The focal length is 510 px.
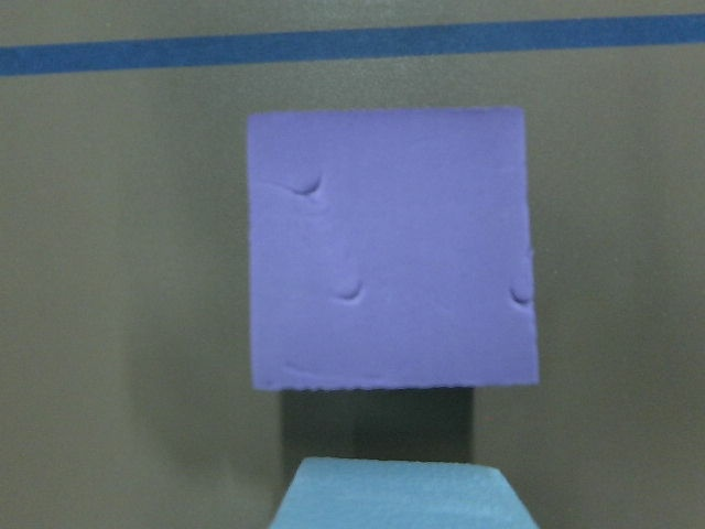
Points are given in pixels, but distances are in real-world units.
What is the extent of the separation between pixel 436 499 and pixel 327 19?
15.2 cm

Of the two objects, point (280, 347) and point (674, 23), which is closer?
point (280, 347)

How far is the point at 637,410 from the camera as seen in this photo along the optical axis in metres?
0.166

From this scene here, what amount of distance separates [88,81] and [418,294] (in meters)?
0.142

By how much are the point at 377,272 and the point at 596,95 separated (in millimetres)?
115

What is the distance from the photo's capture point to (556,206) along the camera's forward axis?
17.0 centimetres

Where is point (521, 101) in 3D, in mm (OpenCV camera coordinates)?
(57, -54, 171)

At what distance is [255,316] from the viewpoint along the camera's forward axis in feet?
0.358

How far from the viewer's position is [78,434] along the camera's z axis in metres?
0.170

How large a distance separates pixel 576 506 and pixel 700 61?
0.506ft

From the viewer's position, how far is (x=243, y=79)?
17.3cm

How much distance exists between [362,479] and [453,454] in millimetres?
48

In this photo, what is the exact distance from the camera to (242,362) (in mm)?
170

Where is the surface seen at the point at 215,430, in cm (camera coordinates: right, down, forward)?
(-4.6, 5.6, 16.9)

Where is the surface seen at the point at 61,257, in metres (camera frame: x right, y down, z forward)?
(-0.099, -0.002, 0.172)

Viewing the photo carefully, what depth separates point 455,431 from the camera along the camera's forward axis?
6.59 inches

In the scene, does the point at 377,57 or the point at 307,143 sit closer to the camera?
the point at 307,143

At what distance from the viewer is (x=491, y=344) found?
0.107 m

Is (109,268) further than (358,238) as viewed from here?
Yes

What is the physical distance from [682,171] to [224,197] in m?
0.154

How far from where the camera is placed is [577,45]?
17.1cm
